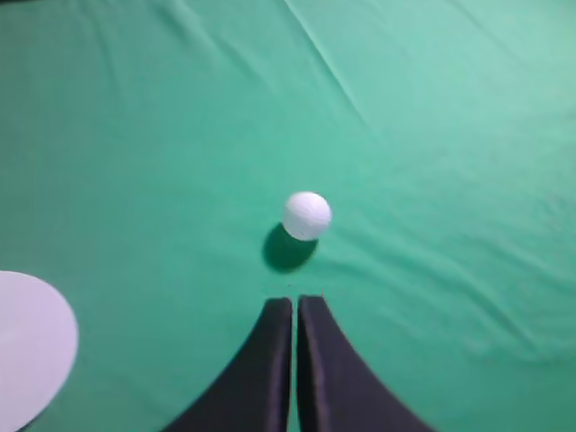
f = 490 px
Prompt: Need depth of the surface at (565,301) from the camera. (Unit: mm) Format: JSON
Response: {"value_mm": 410}

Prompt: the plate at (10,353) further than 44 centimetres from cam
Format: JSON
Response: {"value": false}

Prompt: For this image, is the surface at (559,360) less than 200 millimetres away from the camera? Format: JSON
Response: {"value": false}

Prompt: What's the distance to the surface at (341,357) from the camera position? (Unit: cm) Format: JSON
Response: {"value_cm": 9.0}

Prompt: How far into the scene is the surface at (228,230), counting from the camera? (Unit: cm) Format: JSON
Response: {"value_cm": 41.5}

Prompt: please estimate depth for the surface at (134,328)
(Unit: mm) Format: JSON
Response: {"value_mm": 360}

